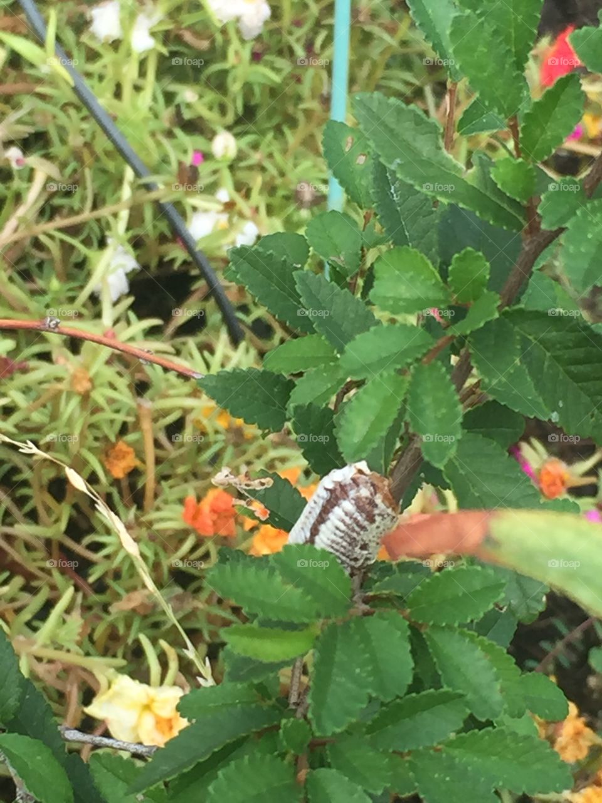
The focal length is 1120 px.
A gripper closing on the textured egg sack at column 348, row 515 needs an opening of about 1.8 cm.
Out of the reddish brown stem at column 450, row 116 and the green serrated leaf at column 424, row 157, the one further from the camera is the reddish brown stem.
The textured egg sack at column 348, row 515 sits 24.4 cm from the camera.
